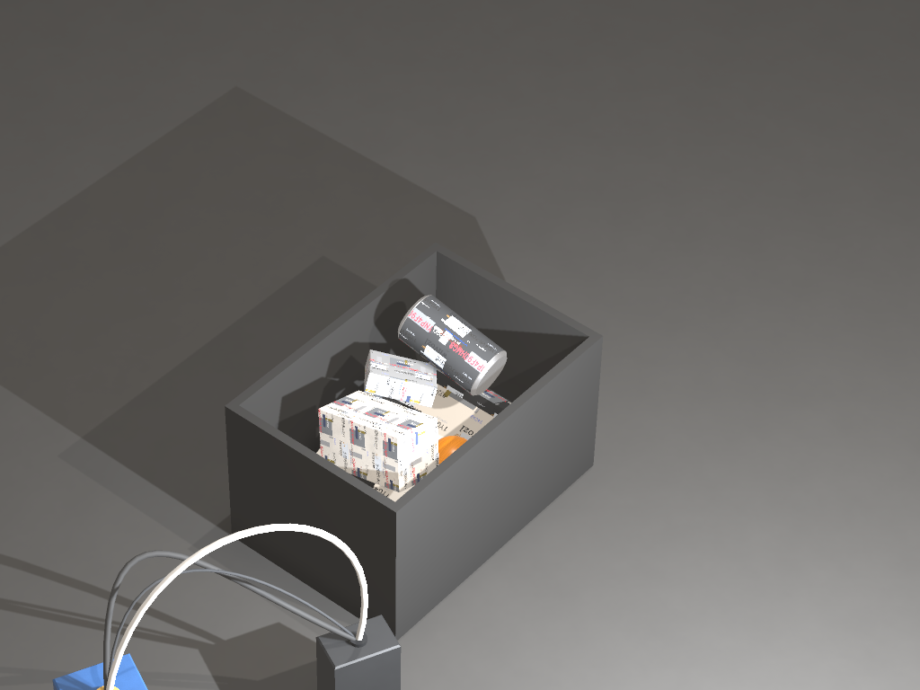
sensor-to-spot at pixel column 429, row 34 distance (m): 4.1
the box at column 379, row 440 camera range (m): 3.1
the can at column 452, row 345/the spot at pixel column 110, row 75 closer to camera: can at column 452, row 345
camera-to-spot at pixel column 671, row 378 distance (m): 3.6
